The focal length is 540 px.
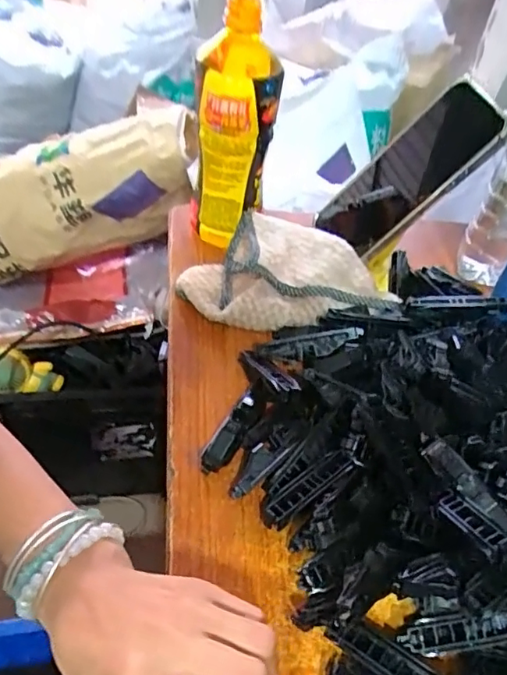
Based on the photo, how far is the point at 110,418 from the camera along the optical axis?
80.3 cm

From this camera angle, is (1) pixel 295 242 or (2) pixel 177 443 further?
(1) pixel 295 242

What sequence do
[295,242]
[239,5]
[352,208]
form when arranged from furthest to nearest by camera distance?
[352,208] > [295,242] > [239,5]

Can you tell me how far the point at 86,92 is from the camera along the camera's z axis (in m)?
1.196

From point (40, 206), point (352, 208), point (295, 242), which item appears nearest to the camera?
point (295, 242)

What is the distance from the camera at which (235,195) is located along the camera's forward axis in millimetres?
502

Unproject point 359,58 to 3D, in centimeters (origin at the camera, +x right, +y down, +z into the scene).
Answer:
(23.0, -58.5, 124.7)

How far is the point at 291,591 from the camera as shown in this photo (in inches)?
11.94

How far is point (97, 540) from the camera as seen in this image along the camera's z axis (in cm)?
28.6

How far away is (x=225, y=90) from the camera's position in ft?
1.485

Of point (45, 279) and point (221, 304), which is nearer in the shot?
point (221, 304)

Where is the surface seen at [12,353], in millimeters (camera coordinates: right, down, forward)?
(-326, 27, 752)

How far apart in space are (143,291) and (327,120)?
1.519 feet

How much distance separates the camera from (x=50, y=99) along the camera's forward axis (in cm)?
120.6

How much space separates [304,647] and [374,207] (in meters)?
0.474

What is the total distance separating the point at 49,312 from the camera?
78.1 cm

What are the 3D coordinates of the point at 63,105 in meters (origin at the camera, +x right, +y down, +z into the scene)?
(-0.382, -0.458, 1.191)

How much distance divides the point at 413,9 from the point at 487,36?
0.299 m

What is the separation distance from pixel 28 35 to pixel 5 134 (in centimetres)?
20.1

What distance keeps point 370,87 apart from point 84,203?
0.651 metres

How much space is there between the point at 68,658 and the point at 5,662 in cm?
45.3

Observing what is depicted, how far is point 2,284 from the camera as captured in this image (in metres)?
0.890

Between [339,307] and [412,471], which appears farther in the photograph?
[339,307]
